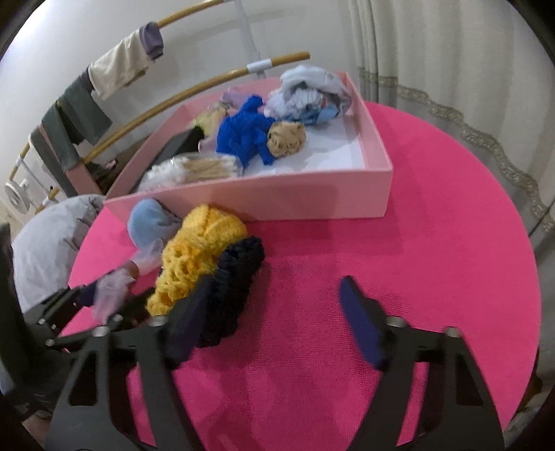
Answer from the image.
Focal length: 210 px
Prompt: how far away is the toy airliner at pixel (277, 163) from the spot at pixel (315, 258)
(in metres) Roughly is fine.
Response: toy airliner not visible

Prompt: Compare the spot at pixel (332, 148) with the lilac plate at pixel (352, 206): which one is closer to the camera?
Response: can't see any lilac plate

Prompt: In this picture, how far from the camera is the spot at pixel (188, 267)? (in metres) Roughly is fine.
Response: 0.12

